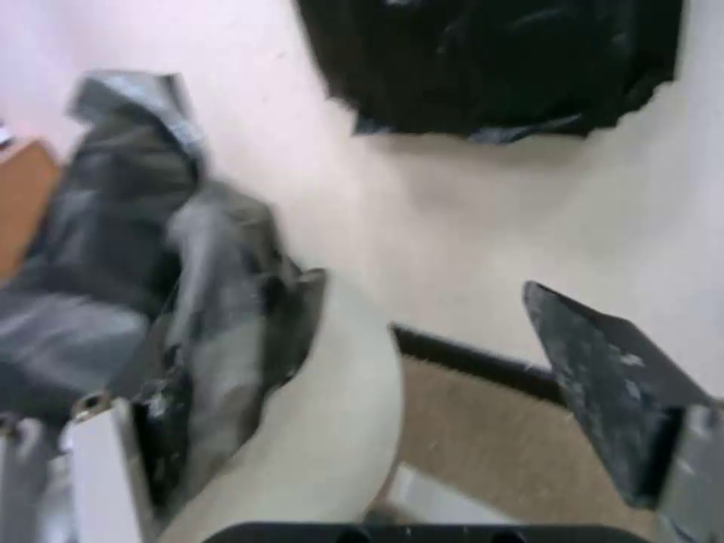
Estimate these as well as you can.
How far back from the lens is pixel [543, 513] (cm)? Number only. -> 54.1
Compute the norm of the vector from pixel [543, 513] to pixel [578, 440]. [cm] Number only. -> 10.5
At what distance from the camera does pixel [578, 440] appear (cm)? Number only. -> 57.3
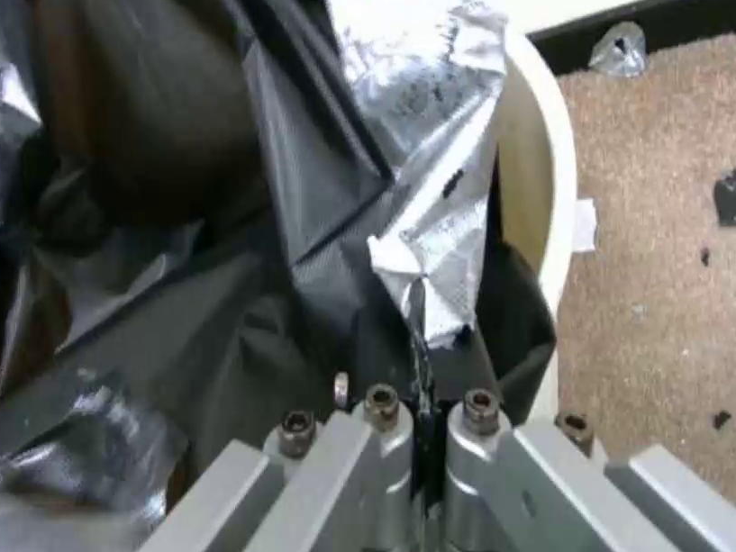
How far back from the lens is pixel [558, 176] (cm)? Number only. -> 23.8
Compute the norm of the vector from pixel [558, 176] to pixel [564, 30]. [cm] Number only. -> 39.5
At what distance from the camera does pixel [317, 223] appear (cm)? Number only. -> 13.5
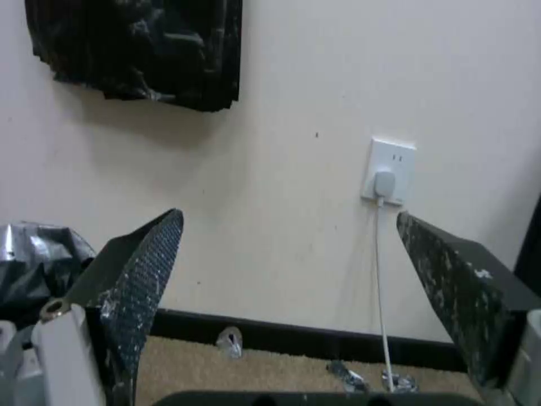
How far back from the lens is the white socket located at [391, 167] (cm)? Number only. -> 51.0
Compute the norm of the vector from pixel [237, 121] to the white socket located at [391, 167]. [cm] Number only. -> 29.2
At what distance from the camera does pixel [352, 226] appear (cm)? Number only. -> 55.3
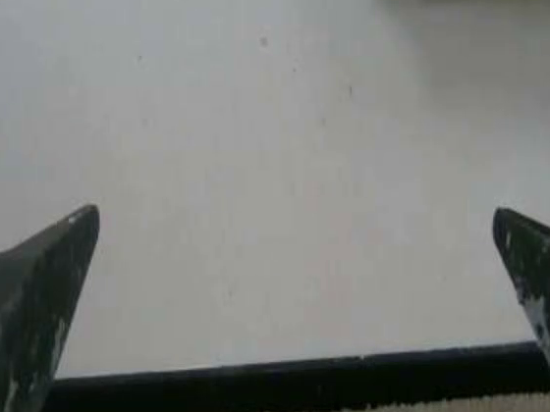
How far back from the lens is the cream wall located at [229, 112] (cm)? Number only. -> 44.8
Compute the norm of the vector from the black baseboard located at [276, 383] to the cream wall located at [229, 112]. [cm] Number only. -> 25.4
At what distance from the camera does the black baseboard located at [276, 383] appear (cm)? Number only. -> 56.3
